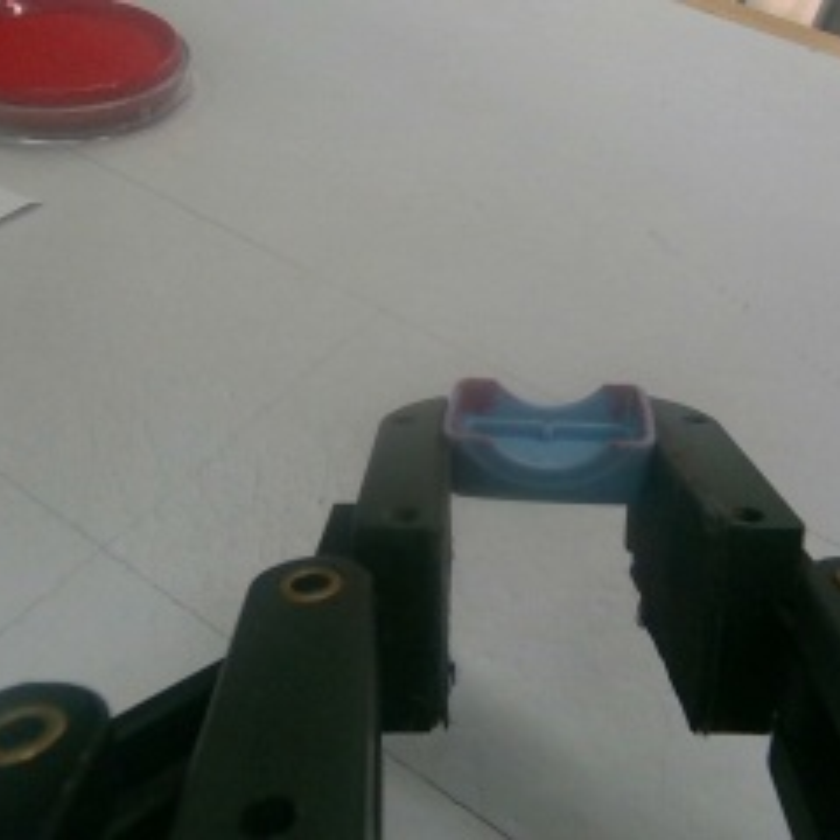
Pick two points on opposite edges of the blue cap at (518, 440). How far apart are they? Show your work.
Real size: about 2.2 cm
Opposite edges: (445, 437), (651, 447)
Size in pixels = sqrt((651 - 445)^2 + (447 - 437)^2) = 206 px
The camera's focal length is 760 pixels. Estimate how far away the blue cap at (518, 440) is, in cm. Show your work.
Distance = focal length * real size / size in pixels = 760 * 2.2 / 206 = 8.1 cm
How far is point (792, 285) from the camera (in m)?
0.236
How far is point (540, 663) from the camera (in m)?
0.142
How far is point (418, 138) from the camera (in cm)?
26.5
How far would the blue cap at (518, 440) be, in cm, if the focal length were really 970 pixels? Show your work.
Distance = focal length * real size / size in pixels = 970 * 2.2 / 206 = 10.4 cm
